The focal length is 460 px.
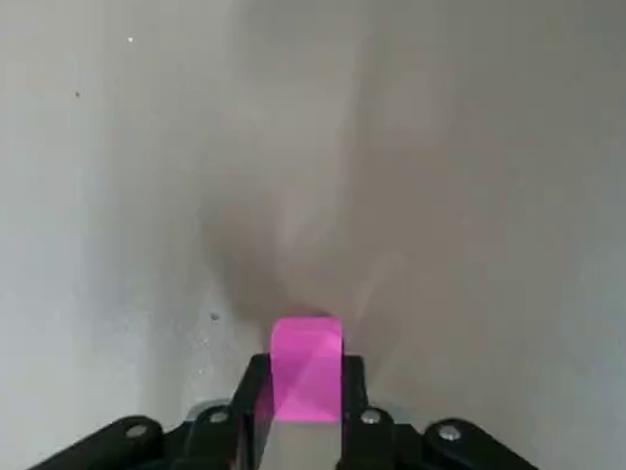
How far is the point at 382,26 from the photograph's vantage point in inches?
5.41

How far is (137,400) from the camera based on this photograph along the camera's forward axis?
175mm

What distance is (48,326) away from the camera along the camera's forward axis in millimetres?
170

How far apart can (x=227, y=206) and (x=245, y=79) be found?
4.1 centimetres

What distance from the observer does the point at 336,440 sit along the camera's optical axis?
174mm

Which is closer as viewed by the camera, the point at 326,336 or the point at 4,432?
the point at 326,336

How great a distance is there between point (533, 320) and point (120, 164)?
14.9cm

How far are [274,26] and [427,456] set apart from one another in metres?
0.12

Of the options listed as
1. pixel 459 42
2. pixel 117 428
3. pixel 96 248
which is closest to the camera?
pixel 117 428

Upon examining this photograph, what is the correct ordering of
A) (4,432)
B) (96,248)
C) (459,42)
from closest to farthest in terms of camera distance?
(459,42), (96,248), (4,432)

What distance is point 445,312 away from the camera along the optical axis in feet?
0.52

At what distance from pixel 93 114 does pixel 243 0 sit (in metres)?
0.06

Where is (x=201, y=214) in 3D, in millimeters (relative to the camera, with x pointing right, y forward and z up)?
(-37, 156, 7)

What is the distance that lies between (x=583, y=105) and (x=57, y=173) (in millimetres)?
171

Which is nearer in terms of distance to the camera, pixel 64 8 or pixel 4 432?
pixel 64 8

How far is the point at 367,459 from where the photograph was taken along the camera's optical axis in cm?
8.6

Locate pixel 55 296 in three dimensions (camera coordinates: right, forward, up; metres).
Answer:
(-0.091, 0.167, -0.022)

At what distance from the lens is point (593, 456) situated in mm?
169

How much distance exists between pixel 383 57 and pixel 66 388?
163 millimetres

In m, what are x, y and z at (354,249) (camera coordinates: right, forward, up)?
(0.014, 0.155, -0.005)

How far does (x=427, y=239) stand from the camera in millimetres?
153

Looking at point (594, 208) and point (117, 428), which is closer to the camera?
point (117, 428)

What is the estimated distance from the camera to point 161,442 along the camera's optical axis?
108 millimetres
